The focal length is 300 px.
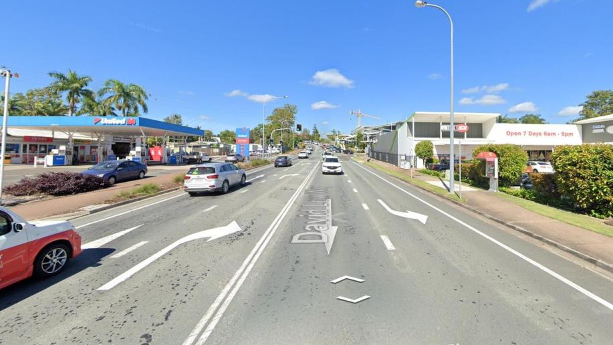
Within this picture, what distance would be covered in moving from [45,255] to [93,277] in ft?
2.79

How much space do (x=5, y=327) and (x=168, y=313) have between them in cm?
191

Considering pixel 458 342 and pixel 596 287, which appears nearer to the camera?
pixel 458 342

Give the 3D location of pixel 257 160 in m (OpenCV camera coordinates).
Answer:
(-7.19, -1.78, 43.01)

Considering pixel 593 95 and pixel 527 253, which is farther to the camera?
pixel 593 95

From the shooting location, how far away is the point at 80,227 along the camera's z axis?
347 inches

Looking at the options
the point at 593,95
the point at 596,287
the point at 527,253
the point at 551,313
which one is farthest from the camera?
the point at 593,95

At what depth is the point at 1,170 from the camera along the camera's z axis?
11666 millimetres

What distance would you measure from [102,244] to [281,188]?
36.0ft

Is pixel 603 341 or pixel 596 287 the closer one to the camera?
pixel 603 341

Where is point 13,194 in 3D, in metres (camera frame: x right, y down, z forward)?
(-13.56, 1.01, 13.64)

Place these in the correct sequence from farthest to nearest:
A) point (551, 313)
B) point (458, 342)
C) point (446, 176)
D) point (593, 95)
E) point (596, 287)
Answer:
point (593, 95)
point (446, 176)
point (596, 287)
point (551, 313)
point (458, 342)

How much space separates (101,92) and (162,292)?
54.9 metres

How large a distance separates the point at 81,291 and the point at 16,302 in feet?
2.50

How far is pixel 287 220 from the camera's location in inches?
373

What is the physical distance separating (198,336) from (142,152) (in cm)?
3828

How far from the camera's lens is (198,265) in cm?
568

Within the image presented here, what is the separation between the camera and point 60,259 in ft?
17.5

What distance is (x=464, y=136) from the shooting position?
4245 centimetres

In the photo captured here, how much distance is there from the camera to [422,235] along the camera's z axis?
787 centimetres

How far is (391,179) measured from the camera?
25.9 metres

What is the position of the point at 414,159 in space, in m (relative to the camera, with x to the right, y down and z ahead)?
(14.08, -1.68, 38.76)

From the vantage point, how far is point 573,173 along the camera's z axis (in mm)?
10739
